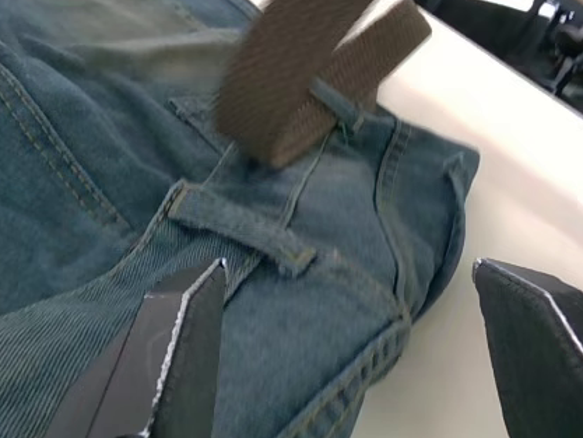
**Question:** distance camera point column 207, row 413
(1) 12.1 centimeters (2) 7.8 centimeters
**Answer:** 2

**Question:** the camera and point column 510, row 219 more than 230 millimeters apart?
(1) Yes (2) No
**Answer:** 1

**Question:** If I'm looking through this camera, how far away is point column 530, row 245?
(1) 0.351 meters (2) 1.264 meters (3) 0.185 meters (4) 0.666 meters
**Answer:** 1

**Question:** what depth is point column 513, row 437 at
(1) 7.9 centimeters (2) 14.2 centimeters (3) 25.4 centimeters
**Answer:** 1

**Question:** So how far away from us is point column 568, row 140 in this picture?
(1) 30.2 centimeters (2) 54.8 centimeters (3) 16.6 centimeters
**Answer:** 2

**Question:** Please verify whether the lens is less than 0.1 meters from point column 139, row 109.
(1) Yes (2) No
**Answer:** 2

